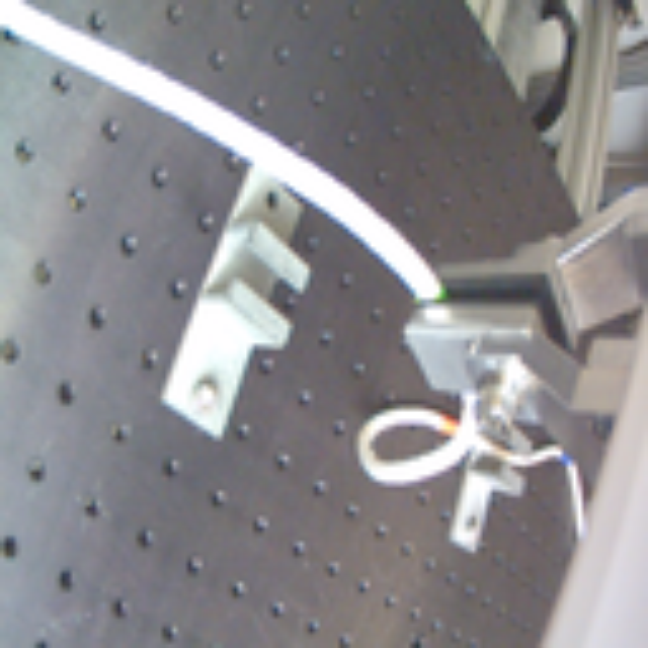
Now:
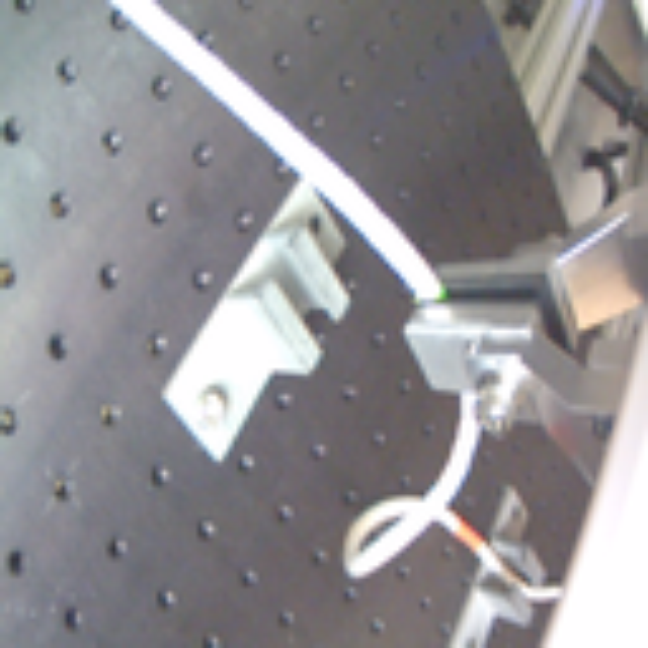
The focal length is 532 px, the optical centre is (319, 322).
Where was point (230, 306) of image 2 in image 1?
[205, 306]
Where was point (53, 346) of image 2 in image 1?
[62, 393]
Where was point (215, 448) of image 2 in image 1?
[213, 428]
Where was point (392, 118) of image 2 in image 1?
[331, 71]
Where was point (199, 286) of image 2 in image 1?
[177, 294]
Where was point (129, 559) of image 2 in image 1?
[157, 545]
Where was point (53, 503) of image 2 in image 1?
[87, 521]
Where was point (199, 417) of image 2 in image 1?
[196, 407]
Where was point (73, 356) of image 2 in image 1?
[80, 396]
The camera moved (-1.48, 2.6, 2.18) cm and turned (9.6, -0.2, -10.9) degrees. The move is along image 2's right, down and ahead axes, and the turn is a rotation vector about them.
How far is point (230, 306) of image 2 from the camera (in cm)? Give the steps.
Match in image 1: (205, 306)
Lens distortion: small
With the camera's turn undone = (205, 306) rotated by (-9.6, 0.2, 10.9) degrees = (203, 374)
Shift in y = 374 − 306 = 68 px
Pixels from centre = 374 − 322 = 52 px
Depth = (focal length × move down − pixels from centre × move ahead) / shift = (532 × 2.6 − 52 × 2.18) / 68 = (1383.2 − 113.36) / 68 = 1269.84 / 68 = 18.7 cm
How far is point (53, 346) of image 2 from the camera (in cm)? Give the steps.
Match in image 1: (62, 393)
Lens distortion: too large to triangulate
Estimated depth ≈ 16.2 cm
